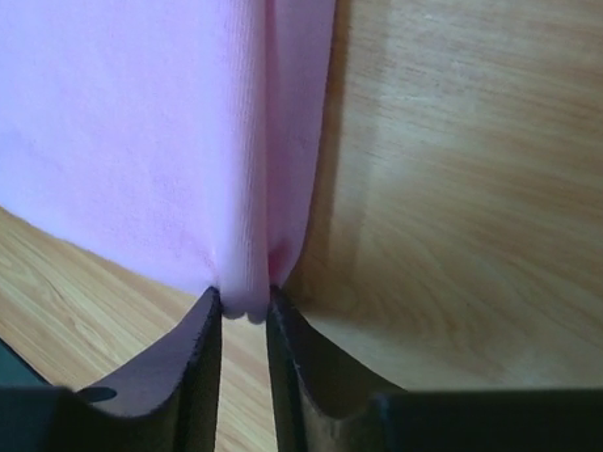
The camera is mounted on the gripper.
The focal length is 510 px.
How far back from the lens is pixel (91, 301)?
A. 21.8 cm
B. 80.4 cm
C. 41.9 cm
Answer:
A.
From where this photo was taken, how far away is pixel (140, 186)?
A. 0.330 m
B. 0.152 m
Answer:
B.
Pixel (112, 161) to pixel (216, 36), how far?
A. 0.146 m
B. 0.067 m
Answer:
B.
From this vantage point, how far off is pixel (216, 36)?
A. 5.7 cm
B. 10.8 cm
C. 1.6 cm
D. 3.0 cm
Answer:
B.
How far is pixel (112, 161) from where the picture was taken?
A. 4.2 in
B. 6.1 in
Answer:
B.
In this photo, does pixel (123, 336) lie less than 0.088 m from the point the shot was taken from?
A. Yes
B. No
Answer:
B.
